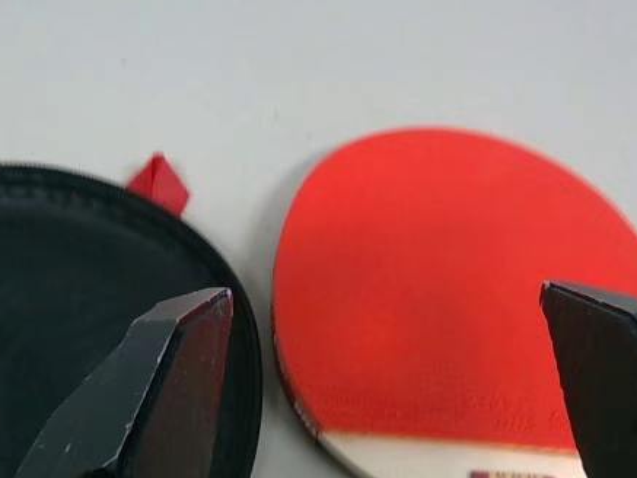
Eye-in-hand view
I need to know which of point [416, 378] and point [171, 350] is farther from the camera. point [416, 378]
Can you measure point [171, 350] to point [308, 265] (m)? ~0.149 meters
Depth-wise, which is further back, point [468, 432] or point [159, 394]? point [468, 432]
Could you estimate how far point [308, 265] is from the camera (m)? ~0.222 meters
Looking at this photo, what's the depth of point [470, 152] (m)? ~0.288 meters
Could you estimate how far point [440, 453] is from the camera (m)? ~0.186 meters
